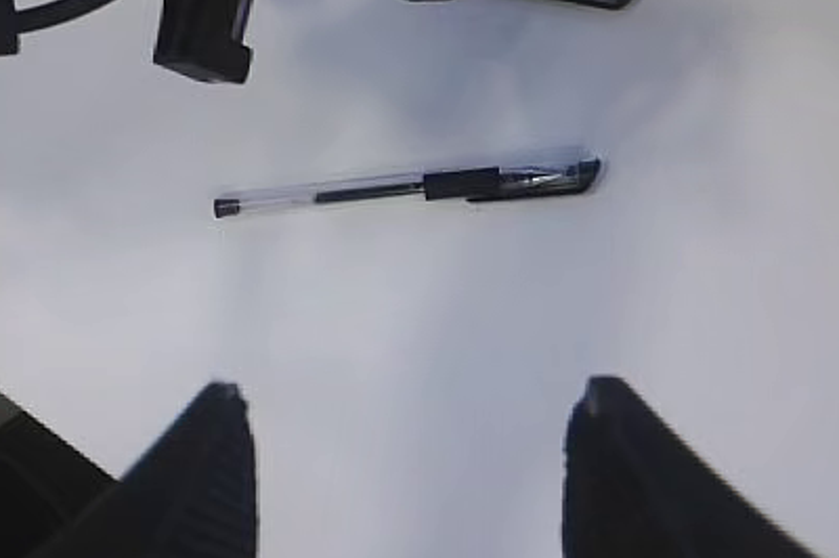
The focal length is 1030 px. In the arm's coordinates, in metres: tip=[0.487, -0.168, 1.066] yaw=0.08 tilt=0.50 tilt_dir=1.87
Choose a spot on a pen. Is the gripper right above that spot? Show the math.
Pen: pixel (556, 179)
Going straight down, the gripper lands at: (474, 302)
Error right in the picture ≈ 0.032 m
Error up in the picture ≈ 0.047 m
Picture right, in the arm's axes = (cos(yaw), sin(yaw)) = (cos(0.08), sin(0.08)) = (0.997, 0.080)
Picture up, in the arm's axes = (-sin(yaw), cos(yaw)) = (-0.080, 0.997)
Move = error right × picture right + error up × picture up = 0.032 × (0.997, 0.080) + 0.047 × (-0.080, 0.997) = (0.028, 0.049) m
New position = tip + move = (0.487, -0.168) + (0.028, 0.049) = (0.515, -0.119) m
Distance to move = √(0.028² + 0.049²) = 0.056 m
Lined up (within 0.02 m)? 0.056 ≥ 0.02, so no
